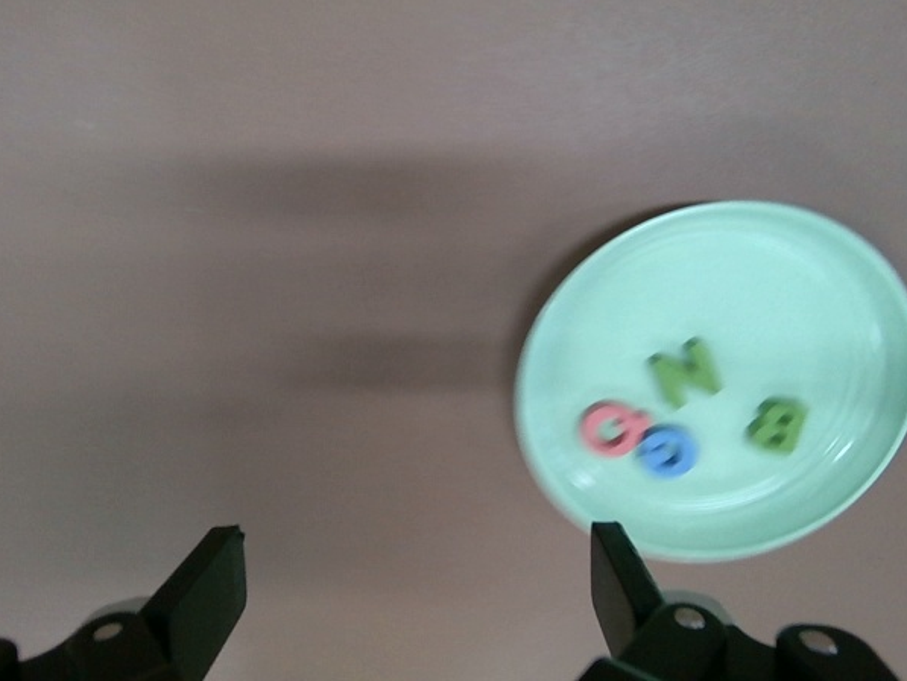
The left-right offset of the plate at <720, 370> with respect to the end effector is 6 inches right.
